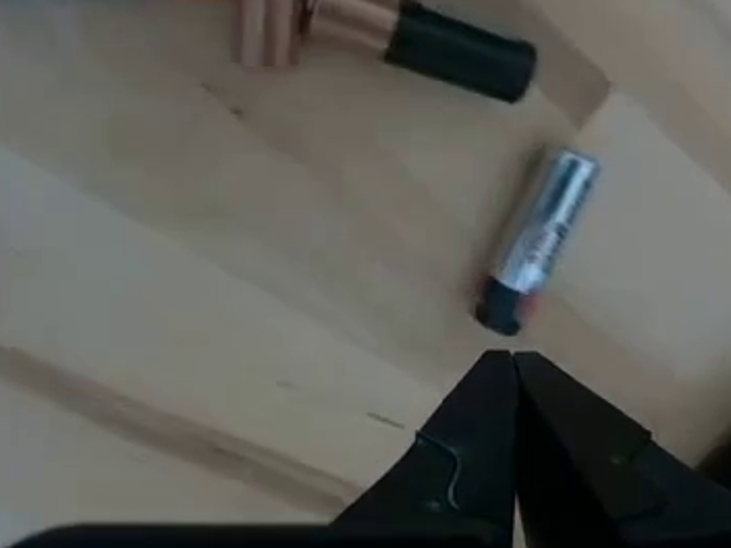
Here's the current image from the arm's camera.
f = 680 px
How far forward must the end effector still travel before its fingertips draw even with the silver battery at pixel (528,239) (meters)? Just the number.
0.062
